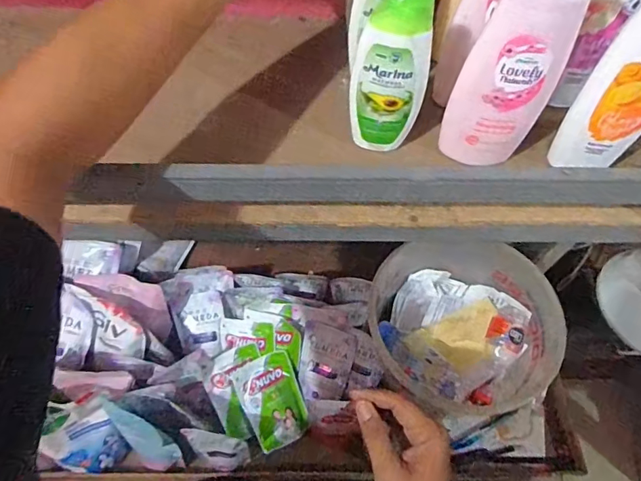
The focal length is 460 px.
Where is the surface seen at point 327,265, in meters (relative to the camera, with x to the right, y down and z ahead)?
(0.014, 0.050, 0.929)

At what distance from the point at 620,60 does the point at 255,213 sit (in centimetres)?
33.3

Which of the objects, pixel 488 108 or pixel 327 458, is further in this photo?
pixel 327 458

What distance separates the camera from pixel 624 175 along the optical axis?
38.8cm

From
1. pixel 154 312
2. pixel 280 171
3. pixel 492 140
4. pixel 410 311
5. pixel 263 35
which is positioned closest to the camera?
pixel 280 171

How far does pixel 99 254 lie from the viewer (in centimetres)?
75.4

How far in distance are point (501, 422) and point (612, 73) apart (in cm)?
57.9

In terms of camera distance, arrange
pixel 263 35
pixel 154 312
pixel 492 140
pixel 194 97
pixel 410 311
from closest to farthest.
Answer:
pixel 492 140, pixel 194 97, pixel 263 35, pixel 154 312, pixel 410 311

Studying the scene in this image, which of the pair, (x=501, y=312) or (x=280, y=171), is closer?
(x=280, y=171)

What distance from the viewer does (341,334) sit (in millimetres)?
715

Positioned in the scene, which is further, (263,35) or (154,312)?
(154,312)

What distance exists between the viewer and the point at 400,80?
1.329 ft

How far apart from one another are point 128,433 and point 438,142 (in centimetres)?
57.5

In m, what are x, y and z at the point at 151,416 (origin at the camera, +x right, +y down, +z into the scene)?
(-0.242, 0.252, 0.661)

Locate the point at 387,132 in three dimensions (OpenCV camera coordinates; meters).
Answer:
(0.066, -0.107, 0.459)

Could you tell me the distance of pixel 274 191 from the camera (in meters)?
0.39

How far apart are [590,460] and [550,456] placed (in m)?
1.04

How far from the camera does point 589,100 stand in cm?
40.5

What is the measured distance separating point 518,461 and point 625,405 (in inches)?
38.88

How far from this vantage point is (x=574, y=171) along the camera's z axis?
38.4 cm

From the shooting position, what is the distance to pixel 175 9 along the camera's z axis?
0.32m

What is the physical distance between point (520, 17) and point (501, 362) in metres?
0.50

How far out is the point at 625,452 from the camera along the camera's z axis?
1.48m
